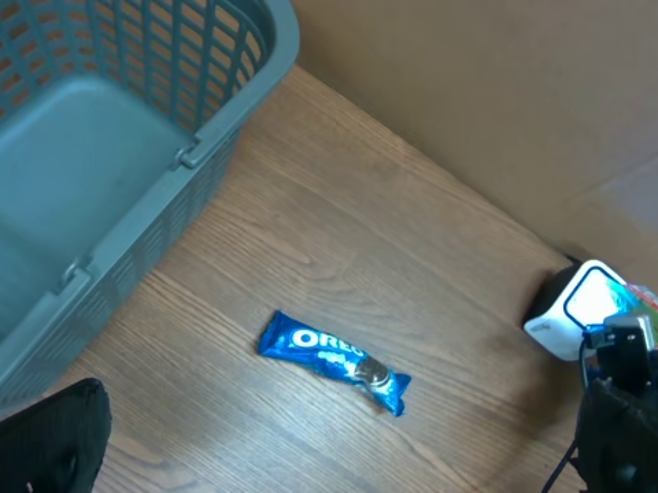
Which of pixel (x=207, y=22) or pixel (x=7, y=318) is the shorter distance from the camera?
pixel (x=207, y=22)
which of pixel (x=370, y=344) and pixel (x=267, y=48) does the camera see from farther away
pixel (x=370, y=344)
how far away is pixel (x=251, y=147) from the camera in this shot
~618 millimeters
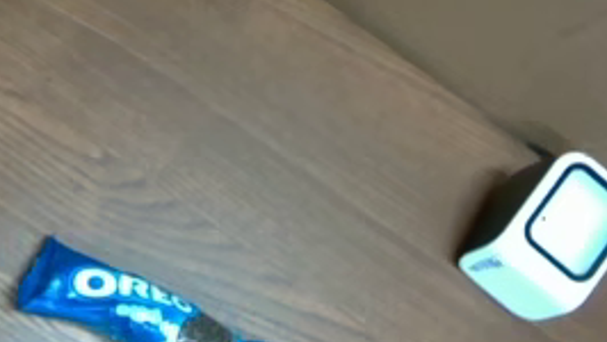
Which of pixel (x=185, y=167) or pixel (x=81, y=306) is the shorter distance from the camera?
pixel (x=81, y=306)
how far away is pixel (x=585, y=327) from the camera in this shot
~751 millimeters
